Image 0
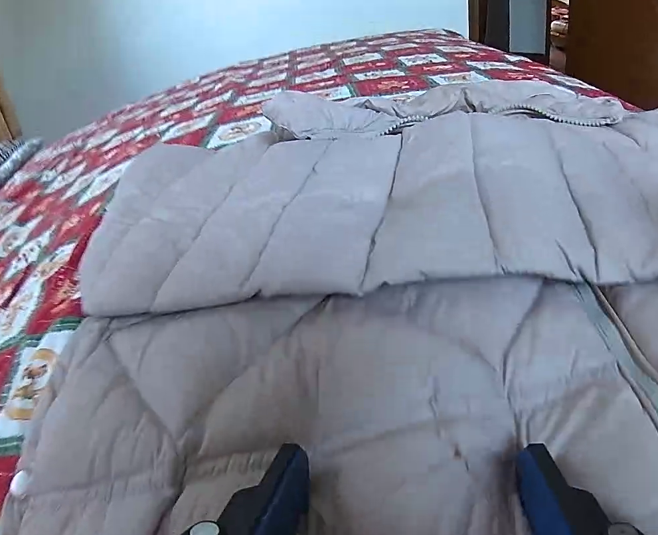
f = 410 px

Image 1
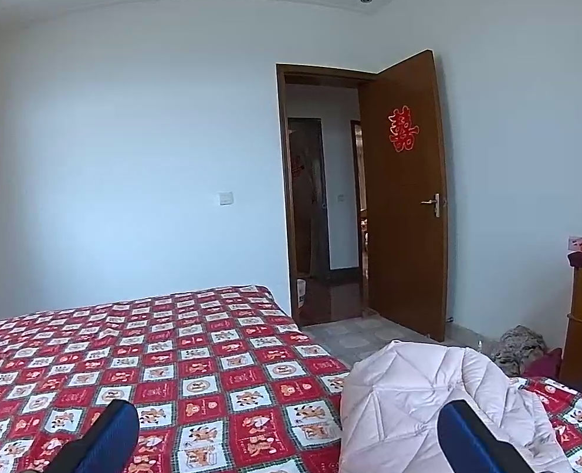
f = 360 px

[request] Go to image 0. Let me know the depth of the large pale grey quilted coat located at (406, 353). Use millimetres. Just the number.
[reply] 126
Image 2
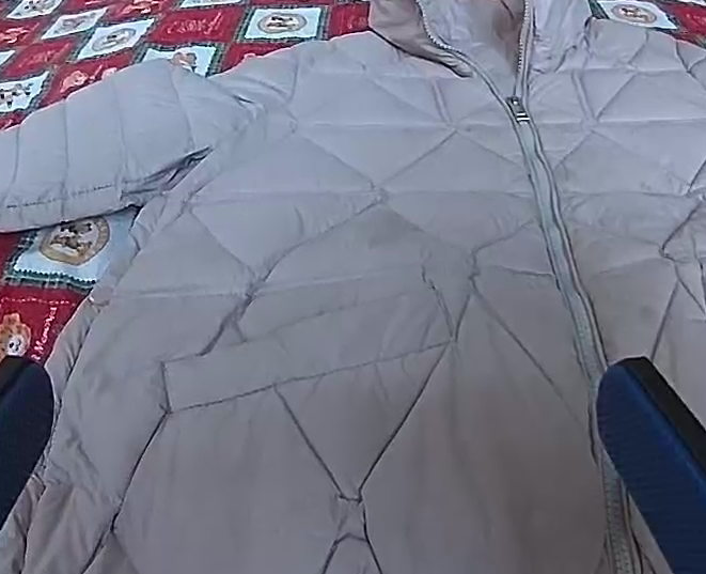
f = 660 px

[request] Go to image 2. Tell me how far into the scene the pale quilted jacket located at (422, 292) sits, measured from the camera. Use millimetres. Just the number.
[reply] 324
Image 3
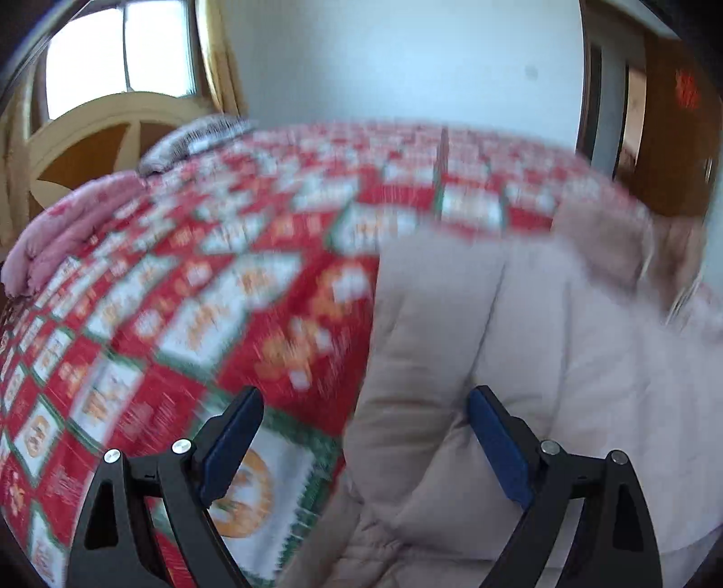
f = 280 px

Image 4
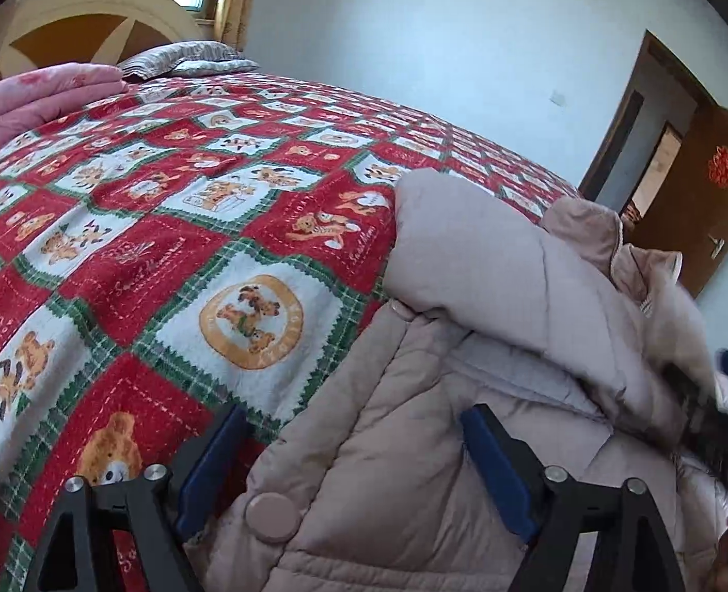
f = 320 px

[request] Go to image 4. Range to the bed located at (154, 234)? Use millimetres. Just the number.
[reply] 164
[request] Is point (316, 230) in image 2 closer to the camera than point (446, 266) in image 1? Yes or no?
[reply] yes
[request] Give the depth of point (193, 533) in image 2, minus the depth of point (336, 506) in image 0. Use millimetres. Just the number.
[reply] 148
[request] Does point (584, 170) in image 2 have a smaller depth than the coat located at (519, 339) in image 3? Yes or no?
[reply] no
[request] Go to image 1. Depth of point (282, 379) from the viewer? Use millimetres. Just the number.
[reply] 703
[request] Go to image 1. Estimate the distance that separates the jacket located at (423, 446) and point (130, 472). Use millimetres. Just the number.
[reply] 412
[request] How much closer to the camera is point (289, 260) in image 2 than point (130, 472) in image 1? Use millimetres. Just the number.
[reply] 61
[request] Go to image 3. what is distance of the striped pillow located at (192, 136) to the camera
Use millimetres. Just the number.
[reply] 881
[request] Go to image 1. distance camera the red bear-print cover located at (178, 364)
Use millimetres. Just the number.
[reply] 798
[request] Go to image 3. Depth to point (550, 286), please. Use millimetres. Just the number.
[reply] 147
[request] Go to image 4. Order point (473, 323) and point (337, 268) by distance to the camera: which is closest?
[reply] point (473, 323)
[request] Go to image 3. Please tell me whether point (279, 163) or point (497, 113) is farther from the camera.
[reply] point (497, 113)
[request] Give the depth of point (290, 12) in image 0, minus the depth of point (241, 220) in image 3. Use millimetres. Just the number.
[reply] 1489
